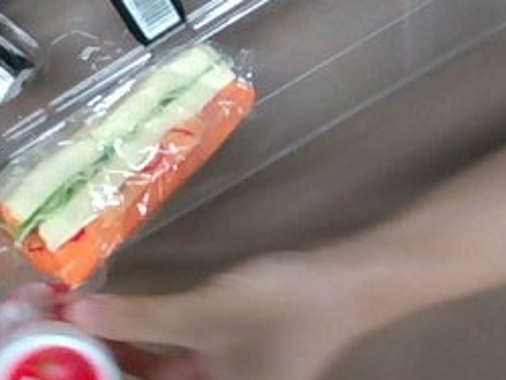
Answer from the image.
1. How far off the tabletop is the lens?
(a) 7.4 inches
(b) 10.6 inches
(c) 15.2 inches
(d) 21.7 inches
(d) 21.7 inches
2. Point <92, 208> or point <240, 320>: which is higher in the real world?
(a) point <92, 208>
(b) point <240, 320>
(a) point <92, 208>
